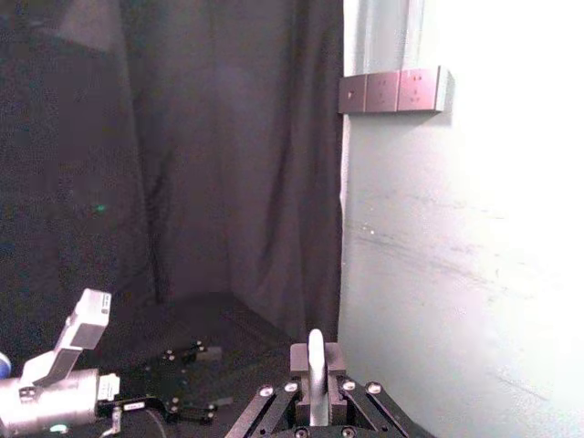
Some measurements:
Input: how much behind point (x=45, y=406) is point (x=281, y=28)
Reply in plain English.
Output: 18.3 inches, approximately.
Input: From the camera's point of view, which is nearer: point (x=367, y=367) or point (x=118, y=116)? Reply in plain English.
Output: Point (x=118, y=116) is the nearer one.
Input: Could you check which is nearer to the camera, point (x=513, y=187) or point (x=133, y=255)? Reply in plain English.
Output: The nearer one is point (x=513, y=187).
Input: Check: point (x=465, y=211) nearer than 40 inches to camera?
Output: yes
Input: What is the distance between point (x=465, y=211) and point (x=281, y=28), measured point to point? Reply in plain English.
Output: Just about 23.0 inches.
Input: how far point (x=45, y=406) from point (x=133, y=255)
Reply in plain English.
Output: Approximately 18.9 inches.
